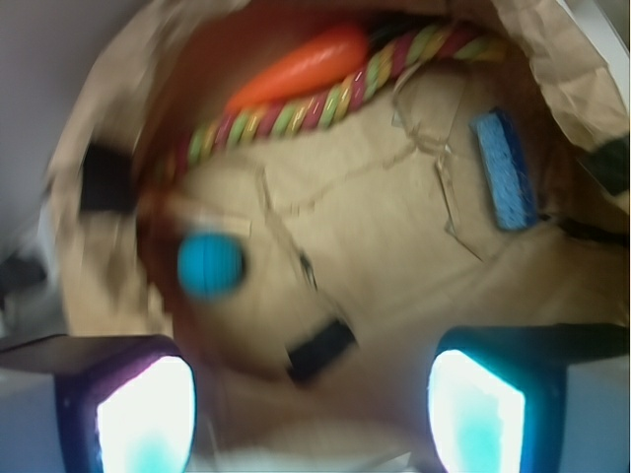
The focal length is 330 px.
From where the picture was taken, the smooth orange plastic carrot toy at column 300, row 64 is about nineteen centimetres away.
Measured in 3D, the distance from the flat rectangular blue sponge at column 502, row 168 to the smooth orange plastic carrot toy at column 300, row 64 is thirteen centimetres.
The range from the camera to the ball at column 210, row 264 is nineteen centimetres.
